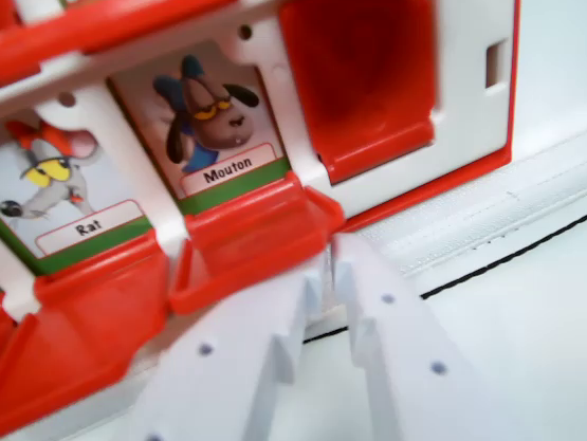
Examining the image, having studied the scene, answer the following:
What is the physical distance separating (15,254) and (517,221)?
0.120 m

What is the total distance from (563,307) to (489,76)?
70 mm

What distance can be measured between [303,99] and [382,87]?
0.66 inches

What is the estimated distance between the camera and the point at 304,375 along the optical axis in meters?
0.102

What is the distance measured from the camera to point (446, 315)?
10.5 cm

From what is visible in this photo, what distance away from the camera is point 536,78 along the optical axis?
9.2 cm

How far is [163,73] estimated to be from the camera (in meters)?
0.066

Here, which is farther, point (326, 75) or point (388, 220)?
point (388, 220)

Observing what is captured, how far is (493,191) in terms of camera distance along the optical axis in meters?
0.098

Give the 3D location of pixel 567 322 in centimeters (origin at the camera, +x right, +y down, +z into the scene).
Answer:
(7.7, 2.8, 10.5)

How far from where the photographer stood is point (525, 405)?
99mm

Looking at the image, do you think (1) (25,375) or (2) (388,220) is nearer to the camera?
(1) (25,375)

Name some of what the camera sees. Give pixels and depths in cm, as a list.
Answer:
- pale white tabletop (542, 308): 10.6 cm

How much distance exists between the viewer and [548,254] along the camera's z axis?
110mm

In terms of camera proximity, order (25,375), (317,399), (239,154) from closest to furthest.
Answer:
(25,375) < (239,154) < (317,399)

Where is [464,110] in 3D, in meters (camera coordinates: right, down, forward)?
(0.038, -0.025, 0.081)

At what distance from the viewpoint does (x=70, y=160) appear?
2.74 inches
